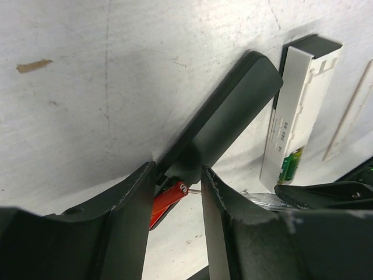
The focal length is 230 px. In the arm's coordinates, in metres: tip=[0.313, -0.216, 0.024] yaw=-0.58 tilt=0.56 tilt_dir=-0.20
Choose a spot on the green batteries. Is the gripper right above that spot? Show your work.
Green batteries: pixel (290, 165)
Spot straight below the gripper: (175, 165)
Error right in the image: about 0.112 m
Error up in the image: about -0.043 m
Image right, in the arm's axes = (cos(yaw), sin(yaw)) = (cos(-0.58), sin(-0.58)) = (0.836, -0.548)
Image up, in the arm's axes = (-sin(yaw), cos(yaw)) = (0.548, 0.836)
Move = error right * image right + error up * image up = 0.112 * (0.836, -0.548) + (-0.043) * (0.548, 0.836) = (0.070, -0.097) m
New position = tip + move = (0.313, -0.216) + (0.070, -0.097) = (0.383, -0.313) m
Distance to move = sqrt(0.070^2 + (-0.097)^2) = 0.120 m
Lined up (within 0.02 m)? 0.120 >= 0.02, so no
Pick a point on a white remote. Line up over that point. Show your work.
White remote: pixel (297, 99)
Spot straight below the gripper: (175, 165)
Error right in the image: about 0.086 m
Error up in the image: about 0.033 m
Image right, in the arm's axes = (cos(yaw), sin(yaw)) = (cos(-0.58), sin(-0.58)) = (0.836, -0.548)
Image up, in the arm's axes = (-sin(yaw), cos(yaw)) = (0.548, 0.836)
Move = error right * image right + error up * image up = 0.086 * (0.836, -0.548) + 0.033 * (0.548, 0.836) = (0.090, -0.020) m
New position = tip + move = (0.313, -0.216) + (0.090, -0.020) = (0.403, -0.236) m
Distance to move = sqrt(0.090^2 + (-0.020)^2) = 0.092 m
Lined up before the move (within 0.02 m)? 0.092 >= 0.02, so no
